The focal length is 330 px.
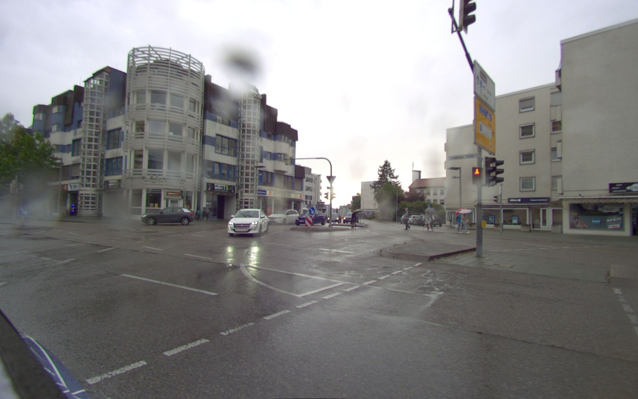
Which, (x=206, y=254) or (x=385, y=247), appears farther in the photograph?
(x=385, y=247)

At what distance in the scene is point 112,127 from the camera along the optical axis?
133 feet

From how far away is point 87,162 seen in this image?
39.7 m

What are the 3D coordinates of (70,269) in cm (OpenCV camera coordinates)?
(-590, 167, 804)

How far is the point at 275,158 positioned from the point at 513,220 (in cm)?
3191

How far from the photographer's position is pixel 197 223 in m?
28.4

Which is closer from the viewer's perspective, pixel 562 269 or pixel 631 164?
pixel 562 269

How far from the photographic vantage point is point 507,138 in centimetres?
3622

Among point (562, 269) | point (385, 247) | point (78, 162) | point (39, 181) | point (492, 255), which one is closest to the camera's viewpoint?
point (562, 269)

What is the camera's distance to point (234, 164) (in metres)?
43.6

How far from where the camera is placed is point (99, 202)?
44.8 metres

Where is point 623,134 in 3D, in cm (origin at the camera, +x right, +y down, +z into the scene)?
(2120, -425, 2273)

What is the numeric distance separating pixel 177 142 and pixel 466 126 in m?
39.5

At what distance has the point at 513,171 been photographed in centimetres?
3570

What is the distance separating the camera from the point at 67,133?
4783 cm

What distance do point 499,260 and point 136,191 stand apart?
34.1 m

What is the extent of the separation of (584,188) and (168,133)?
36914mm

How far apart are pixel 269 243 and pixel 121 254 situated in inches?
236

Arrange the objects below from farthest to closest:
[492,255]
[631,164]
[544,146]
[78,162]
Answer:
[78,162]
[544,146]
[631,164]
[492,255]

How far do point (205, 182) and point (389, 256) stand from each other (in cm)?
3311

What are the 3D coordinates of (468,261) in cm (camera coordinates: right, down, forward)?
(466, 185, 999)

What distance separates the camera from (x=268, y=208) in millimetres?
59473

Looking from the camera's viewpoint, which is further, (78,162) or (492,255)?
(78,162)
